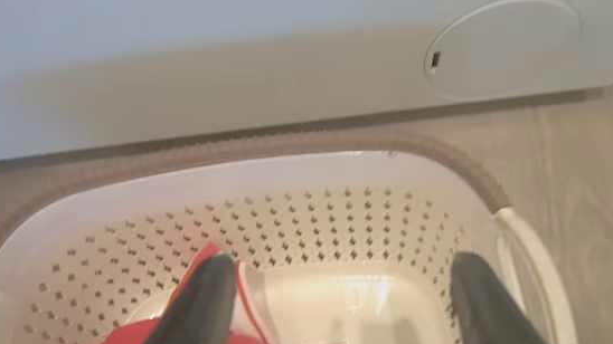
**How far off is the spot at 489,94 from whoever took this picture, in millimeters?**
It's roughly 445 mm from the lens.

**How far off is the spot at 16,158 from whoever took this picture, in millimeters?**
It's roughly 495 mm from the lens.

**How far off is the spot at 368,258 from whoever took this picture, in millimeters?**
It's roughly 407 mm from the lens.

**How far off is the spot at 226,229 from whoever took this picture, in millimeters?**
It's roughly 380 mm from the lens.

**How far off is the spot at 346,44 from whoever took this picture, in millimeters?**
It's roughly 382 mm from the lens.

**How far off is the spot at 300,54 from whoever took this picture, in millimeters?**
It's roughly 388 mm from the lens.

